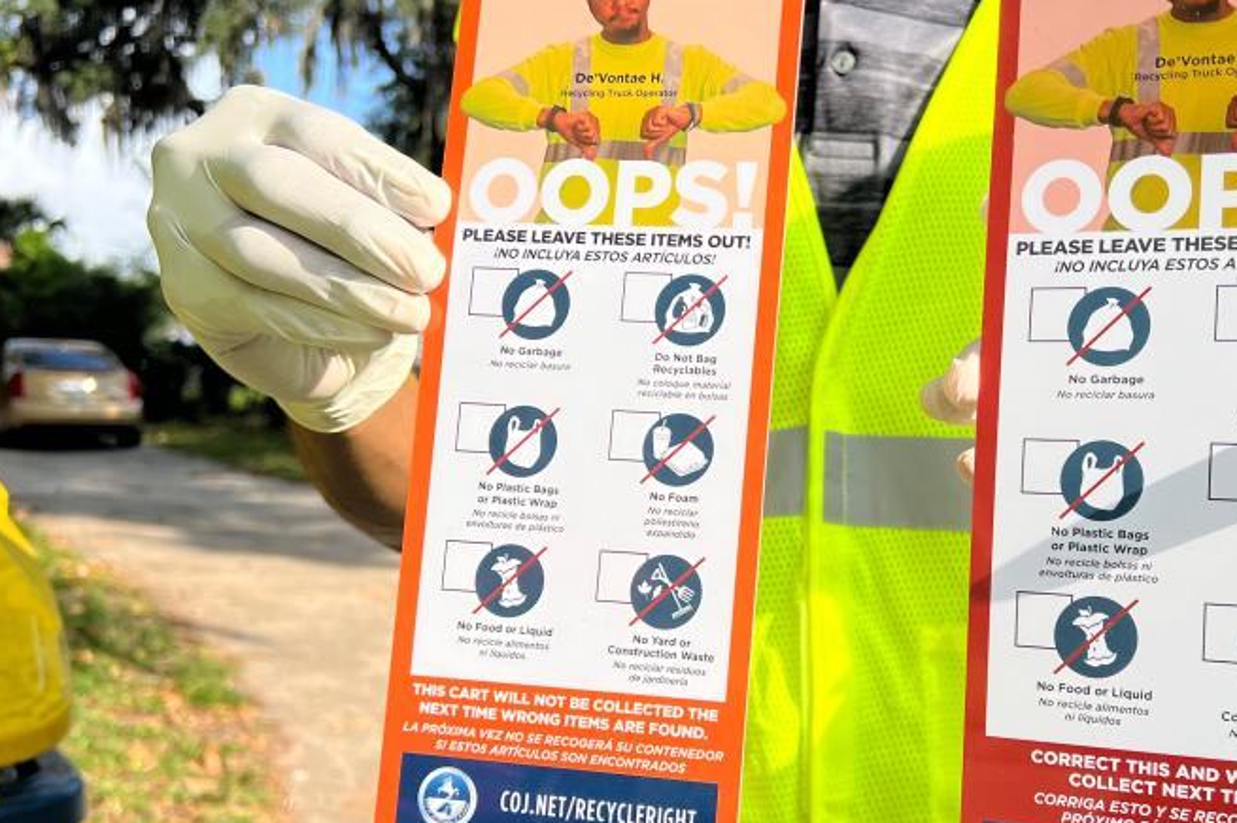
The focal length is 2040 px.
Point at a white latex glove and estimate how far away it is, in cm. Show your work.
Location: (299, 250)
Edge pixels: (216, 102), (382, 404)
Size in pixels = √((382 - 216)² + (404 - 102)²) = 345 px
Real size ≈ 11.0 cm
Depth = focal length · real size / size in pixels = 2040 · 11.0 / 345 = 65.0 cm
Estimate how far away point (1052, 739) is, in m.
0.587
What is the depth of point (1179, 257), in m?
0.586
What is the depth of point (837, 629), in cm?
69.4
